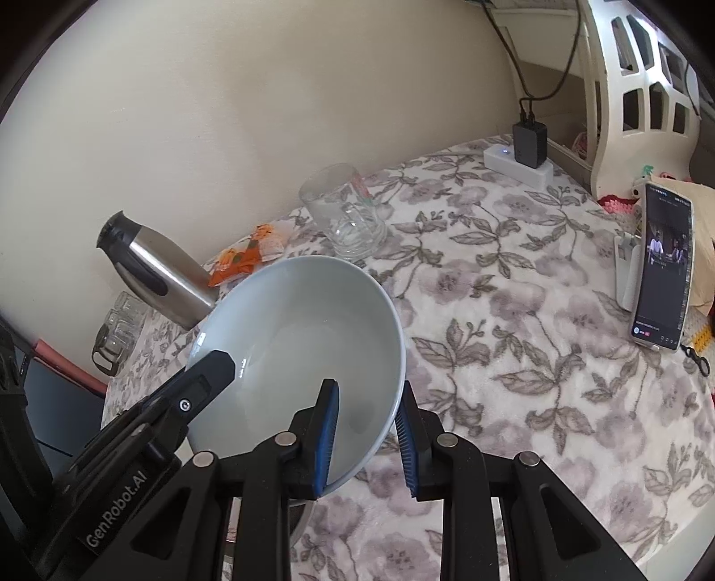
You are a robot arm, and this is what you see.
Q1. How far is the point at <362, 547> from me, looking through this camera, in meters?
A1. 0.191 m.

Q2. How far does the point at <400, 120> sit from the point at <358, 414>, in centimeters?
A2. 54.0 cm.

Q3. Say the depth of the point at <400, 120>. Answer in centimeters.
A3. 43.9 cm.

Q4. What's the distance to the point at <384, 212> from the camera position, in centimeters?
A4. 41.0 cm.

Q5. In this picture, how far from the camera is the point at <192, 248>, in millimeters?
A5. 596 mm.

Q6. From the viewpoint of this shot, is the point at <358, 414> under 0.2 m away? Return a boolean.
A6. True

